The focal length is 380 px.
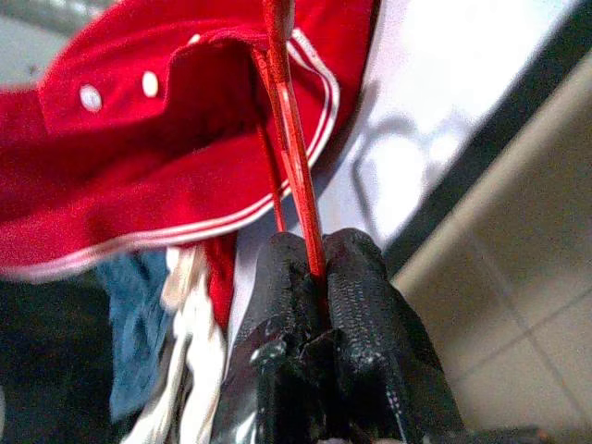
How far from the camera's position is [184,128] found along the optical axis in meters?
0.22

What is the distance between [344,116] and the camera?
191 millimetres

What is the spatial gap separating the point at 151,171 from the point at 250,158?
0.06 metres

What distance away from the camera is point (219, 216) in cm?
21.1

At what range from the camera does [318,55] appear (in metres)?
0.19

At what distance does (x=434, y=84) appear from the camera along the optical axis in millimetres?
146

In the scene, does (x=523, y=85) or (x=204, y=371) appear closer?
(x=523, y=85)

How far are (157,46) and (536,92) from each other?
185 millimetres

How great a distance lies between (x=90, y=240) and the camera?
210mm

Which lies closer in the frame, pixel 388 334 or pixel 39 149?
pixel 388 334

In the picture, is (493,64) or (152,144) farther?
(152,144)

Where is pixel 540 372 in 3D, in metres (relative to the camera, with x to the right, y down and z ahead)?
(0.502, 0.319, 0.765)

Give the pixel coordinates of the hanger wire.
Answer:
(291, 140)

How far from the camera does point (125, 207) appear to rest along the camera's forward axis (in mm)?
213

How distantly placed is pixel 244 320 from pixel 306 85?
5.90 inches

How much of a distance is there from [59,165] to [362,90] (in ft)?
0.57

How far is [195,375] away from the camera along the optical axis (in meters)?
0.34

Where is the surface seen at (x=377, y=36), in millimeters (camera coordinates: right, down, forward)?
(41, -91, 189)
